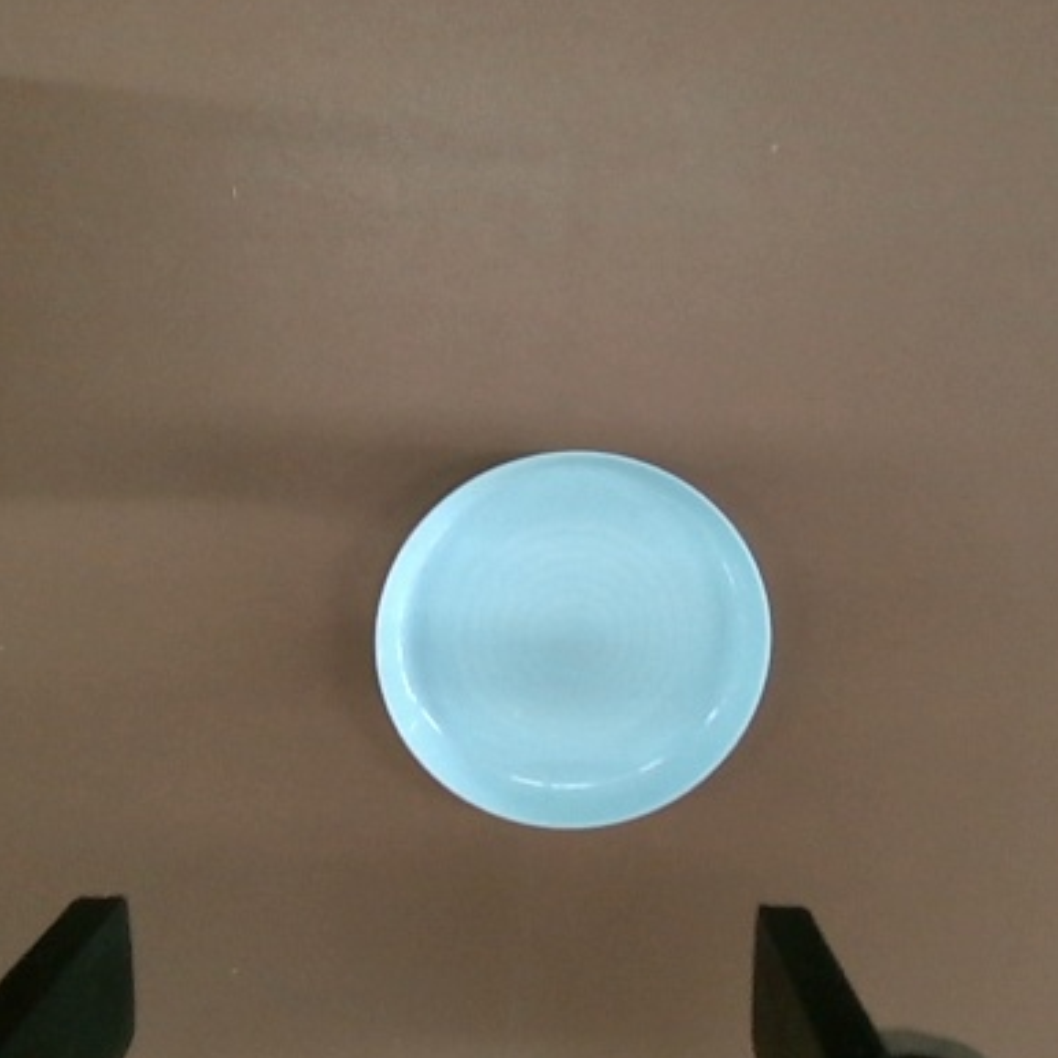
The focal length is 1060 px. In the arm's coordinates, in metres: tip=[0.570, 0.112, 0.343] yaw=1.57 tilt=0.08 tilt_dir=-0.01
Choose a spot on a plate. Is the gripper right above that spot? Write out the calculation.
Plate: pixel (574, 642)
Where the gripper would land: (495, 528)
Error right in the picture ≈ 0.037 m
Error up in the picture ≈ -0.057 m
Picture right, in the arm's axes = (cos(yaw), sin(yaw)) = (cos(1.57), sin(1.57)) = (0.001, 1.000)
Picture up, in the arm's axes = (-sin(yaw), cos(yaw)) = (-1.000, 0.001)
Move = error right × picture right + error up × picture up = 0.037 × (0.001, 1.000) + (-0.057) × (-1.000, 0.001) = (0.057, 0.037) m
Goal = tip + move = (0.570, 0.112) + (0.057, 0.037) = (0.627, 0.149) m
Length of the move = √(0.057² + 0.037²) = 0.068 m
Lined up (within 0.02 m)? 0.068 ≥ 0.02, so no
